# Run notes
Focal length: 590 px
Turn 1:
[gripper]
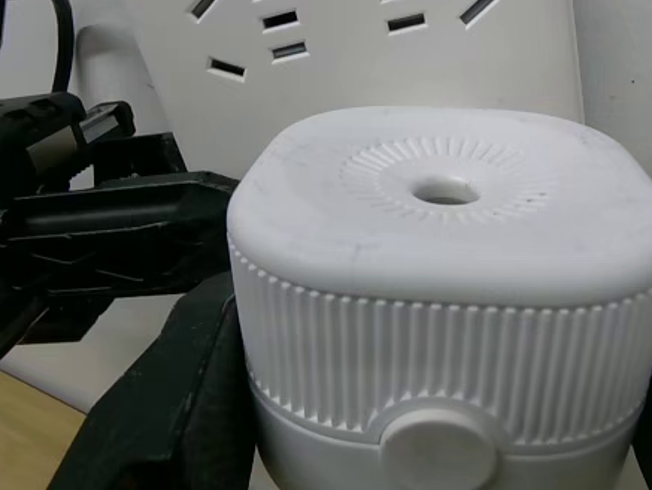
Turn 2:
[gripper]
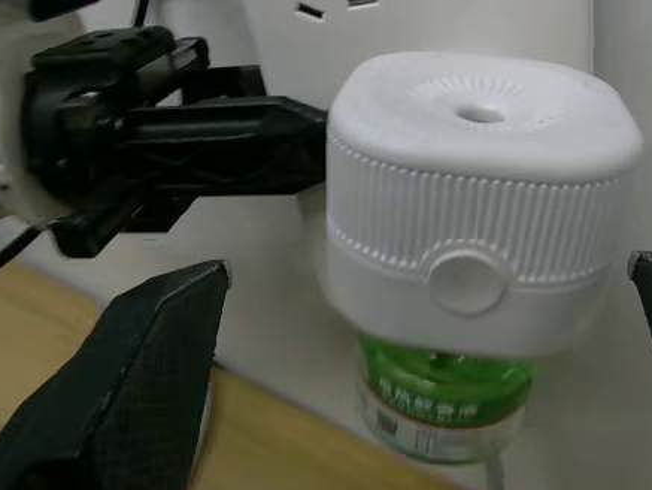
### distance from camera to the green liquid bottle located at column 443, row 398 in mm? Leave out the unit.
145

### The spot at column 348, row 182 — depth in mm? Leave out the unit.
103

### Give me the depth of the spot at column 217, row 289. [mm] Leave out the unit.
98

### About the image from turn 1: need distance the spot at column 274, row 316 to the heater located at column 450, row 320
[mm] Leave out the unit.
20

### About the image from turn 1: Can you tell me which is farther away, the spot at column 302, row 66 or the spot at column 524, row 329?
spot at column 302, row 66

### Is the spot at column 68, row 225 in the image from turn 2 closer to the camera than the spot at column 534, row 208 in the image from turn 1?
No

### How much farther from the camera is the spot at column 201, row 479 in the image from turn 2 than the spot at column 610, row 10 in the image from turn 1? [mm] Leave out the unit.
220

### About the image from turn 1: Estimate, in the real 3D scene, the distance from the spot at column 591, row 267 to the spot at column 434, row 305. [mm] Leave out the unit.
17

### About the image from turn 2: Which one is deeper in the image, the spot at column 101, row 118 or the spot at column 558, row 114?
spot at column 101, row 118

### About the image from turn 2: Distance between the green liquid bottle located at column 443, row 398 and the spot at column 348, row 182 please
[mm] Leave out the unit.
69

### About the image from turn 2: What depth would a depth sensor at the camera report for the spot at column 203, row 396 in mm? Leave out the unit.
92

